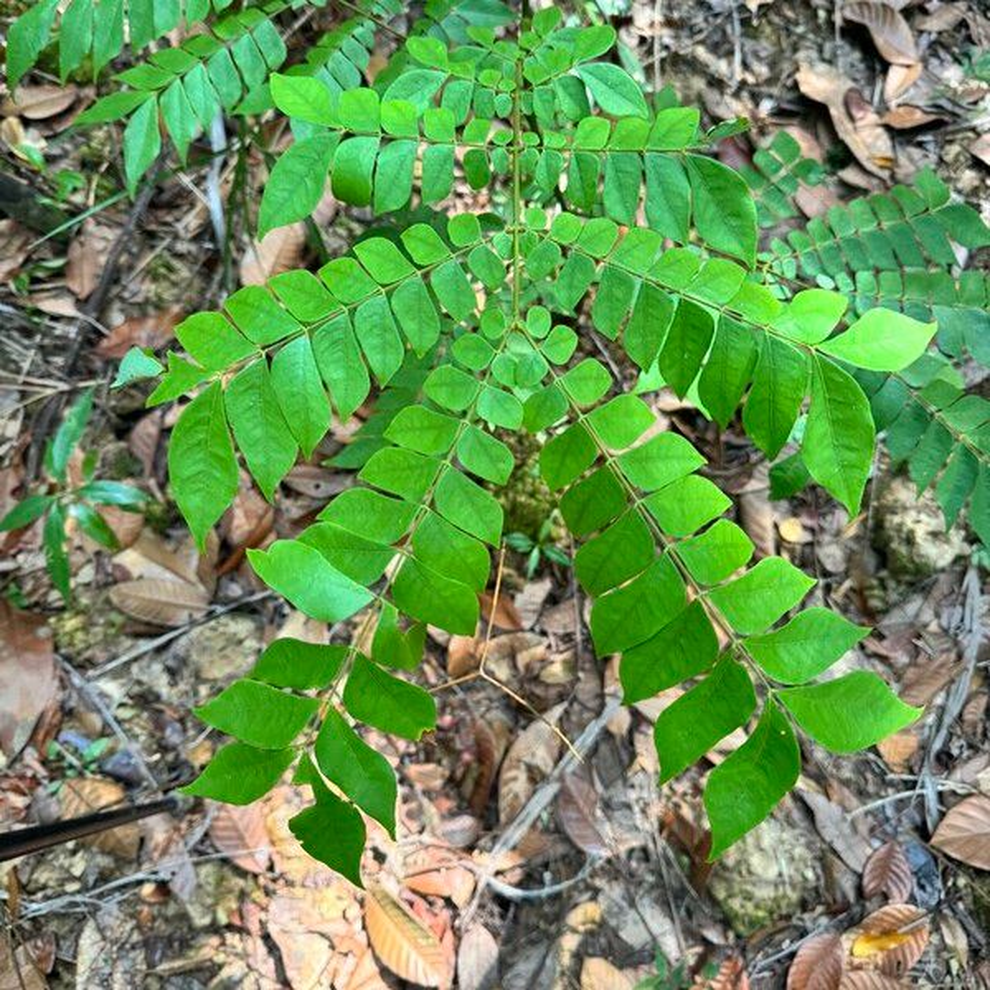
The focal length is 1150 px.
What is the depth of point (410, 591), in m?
0.394
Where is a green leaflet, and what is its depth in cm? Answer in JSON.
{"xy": [203, 462], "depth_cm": 40.2}
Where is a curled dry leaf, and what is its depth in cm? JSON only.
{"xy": [850, 117], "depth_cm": 76.2}
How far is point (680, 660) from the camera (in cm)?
39.4
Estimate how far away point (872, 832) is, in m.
0.614
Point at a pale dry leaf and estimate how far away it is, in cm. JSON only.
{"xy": [528, 763], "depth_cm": 61.5}
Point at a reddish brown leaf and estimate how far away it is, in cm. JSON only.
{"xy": [403, 939], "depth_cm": 56.5}
